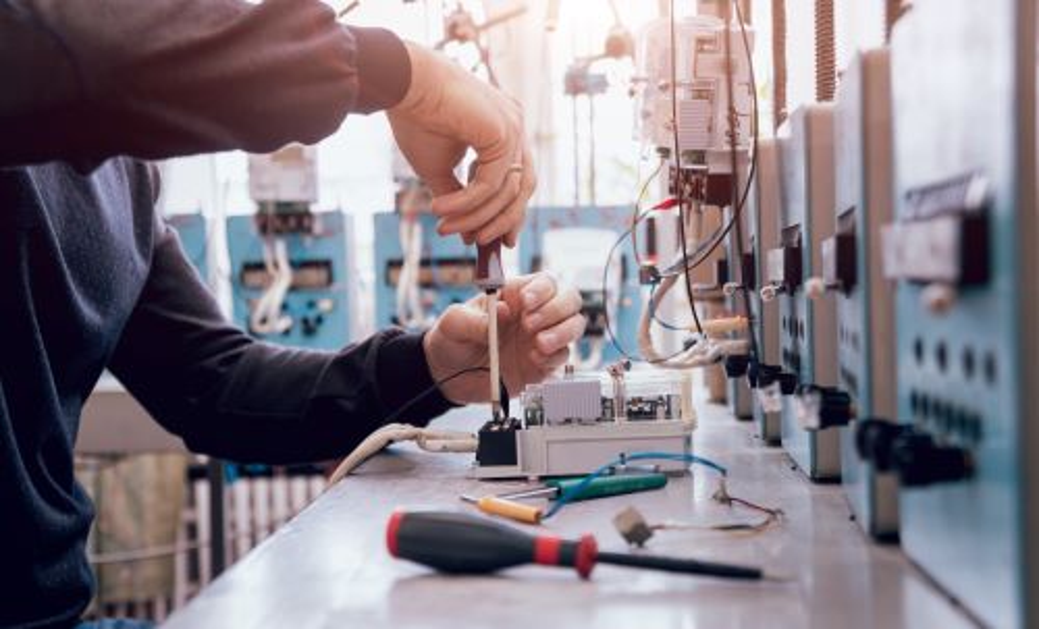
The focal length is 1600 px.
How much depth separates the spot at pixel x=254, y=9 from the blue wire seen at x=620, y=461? 15.0 centimetres
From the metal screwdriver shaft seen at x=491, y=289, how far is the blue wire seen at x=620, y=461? 15.8 centimetres
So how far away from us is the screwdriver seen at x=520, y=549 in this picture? 85.2 centimetres
